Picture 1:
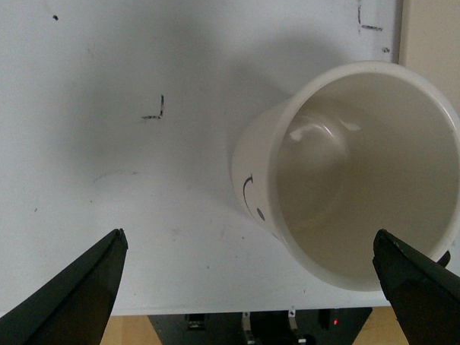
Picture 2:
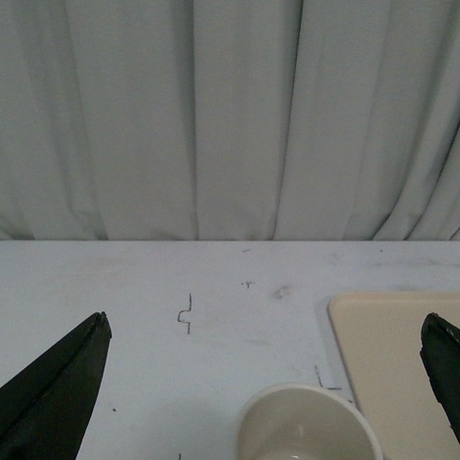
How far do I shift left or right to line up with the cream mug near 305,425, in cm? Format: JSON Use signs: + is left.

{"left_cm": -5.7}

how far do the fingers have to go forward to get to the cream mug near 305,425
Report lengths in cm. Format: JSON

{"value_cm": 11.0}

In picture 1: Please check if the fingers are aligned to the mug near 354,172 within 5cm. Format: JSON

{"value": false}

